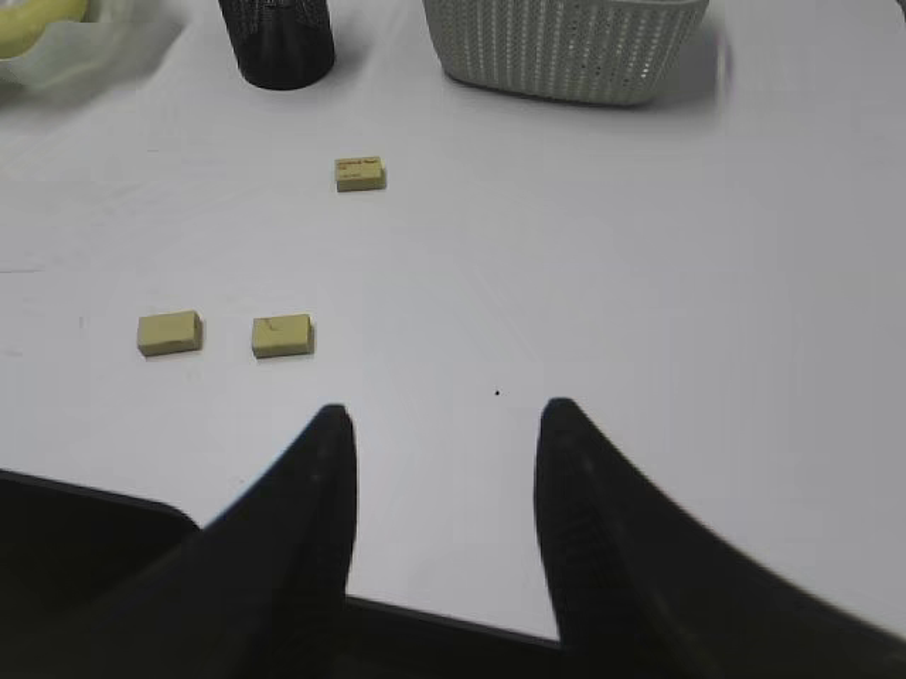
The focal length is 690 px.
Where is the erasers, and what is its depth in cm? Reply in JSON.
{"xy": [171, 333], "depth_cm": 38.4}
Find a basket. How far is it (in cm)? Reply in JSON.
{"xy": [566, 43], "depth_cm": 46.6}
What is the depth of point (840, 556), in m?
0.324
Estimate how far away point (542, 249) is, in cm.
43.1
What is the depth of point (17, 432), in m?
0.367
